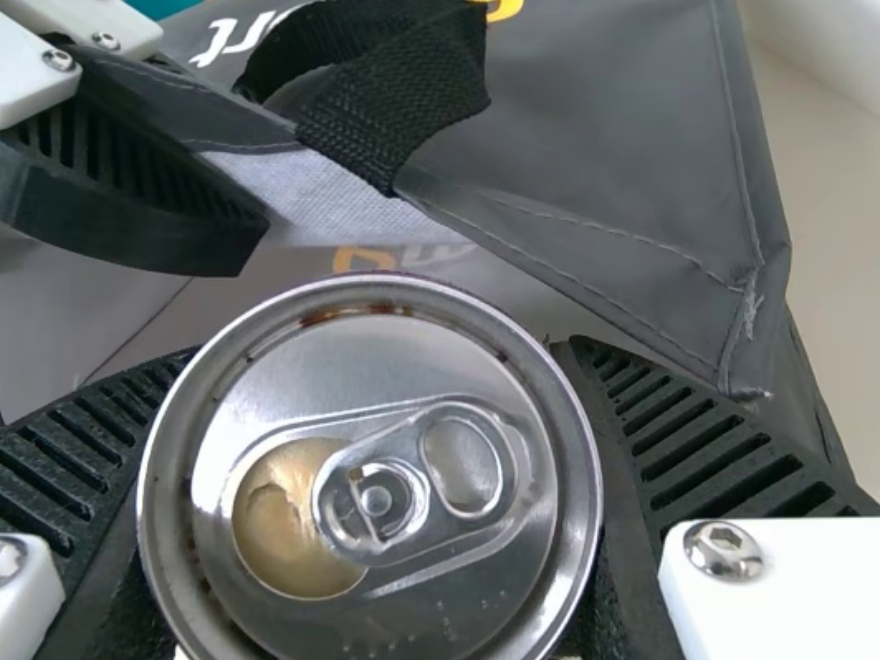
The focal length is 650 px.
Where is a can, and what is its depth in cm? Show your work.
Location: (369, 503)
Edge pixels: (138, 493), (601, 493)
Size in pixels = 601 - 138 = 463 px
Physical size ~ 5.5 cm
Depth = focal length * physical size / size in pixels = 650 * 5.5 / 463 = 7.7 cm
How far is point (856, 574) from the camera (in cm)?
6.1
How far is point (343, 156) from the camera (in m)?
0.148
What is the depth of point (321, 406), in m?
0.082
